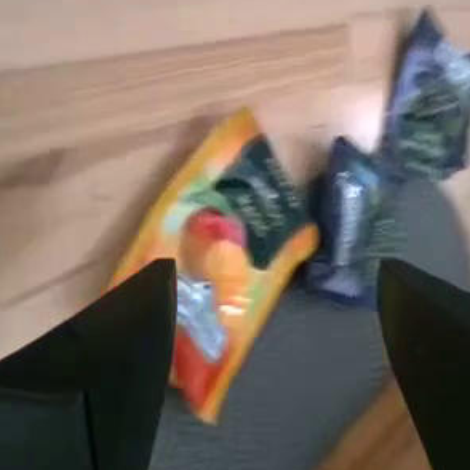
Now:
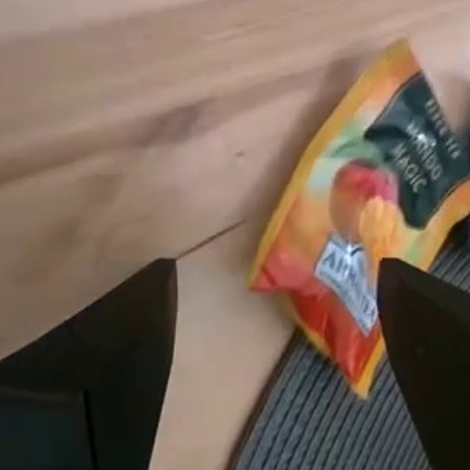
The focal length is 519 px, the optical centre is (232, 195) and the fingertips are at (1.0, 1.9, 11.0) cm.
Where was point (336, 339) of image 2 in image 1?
[184, 368]
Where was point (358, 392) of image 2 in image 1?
[203, 418]
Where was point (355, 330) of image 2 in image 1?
[201, 359]
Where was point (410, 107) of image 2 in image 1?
[254, 164]
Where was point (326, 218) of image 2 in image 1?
[176, 258]
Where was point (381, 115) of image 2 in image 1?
[229, 169]
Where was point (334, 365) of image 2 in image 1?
[180, 392]
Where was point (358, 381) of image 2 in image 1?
[202, 407]
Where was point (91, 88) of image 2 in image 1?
out of view
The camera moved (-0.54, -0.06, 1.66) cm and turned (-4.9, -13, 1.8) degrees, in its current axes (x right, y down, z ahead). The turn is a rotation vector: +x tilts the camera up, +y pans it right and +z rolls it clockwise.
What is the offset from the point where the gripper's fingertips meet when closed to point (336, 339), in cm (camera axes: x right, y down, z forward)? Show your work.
Match in image 1: (184, 368)
Lens distortion: small
Without the rotation = (184, 368) rotated by (4.9, 13, -1.8) degrees = (307, 320)
Shift in x = 307 - 336 = -29 px
Pixels from centre = 307 - 232 = 75 px
Depth = (focal length * move right - pixels from centre * move ahead) / shift = (519 * (-0.54) - 75 * 1.66) / (-29) = (-280.26 - 124.5) / (-29) = -404.76 / (-29) = 14.0 cm
Right of the camera = (x - centre x) * depth / focal length = (336 - 232) * 14.0 / 519 = 2.8 cm
Down from the camera = (y - centre y) * depth / focal length = (339 - 195) * 14.0 / 519 = 3.9 cm
Offset = (right, down, depth) - fingertips = (2.8, 3.9, 14.0) - (1.0, 1.9, 11.0) = (1.8, 2.0, 3.0) cm
If I closed now, would that point be between the fingertips? no
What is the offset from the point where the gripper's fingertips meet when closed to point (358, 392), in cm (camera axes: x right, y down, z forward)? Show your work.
Match in image 1: (203, 418)
Lens distortion: small
Without the rotation = (203, 418) rotated by (4.9, 13, -1.8) degrees = (327, 369)
Shift in x = 327 - 358 = -31 px
Pixels from centre = 327 - 232 = 95 px
Depth = (focal length * move right - pixels from centre * move ahead) / shift = (519 * (-0.54) - 95 * 1.66) / (-31) = (-280.26 - 157.7) / (-31) = -437.96 / (-31) = 14.1 cm
Right of the camera = (x - centre x) * depth / focal length = (358 - 232) * 14.1 / 519 = 3.4 cm
Down from the camera = (y - centre y) * depth / focal length = (392 - 195) * 14.1 / 519 = 5.4 cm
Offset = (right, down, depth) - fingertips = (3.4, 5.4, 14.1) - (1.0, 1.9, 11.0) = (2.4, 3.5, 3.1) cm
If I closed now, would that point be between the fingertips? no
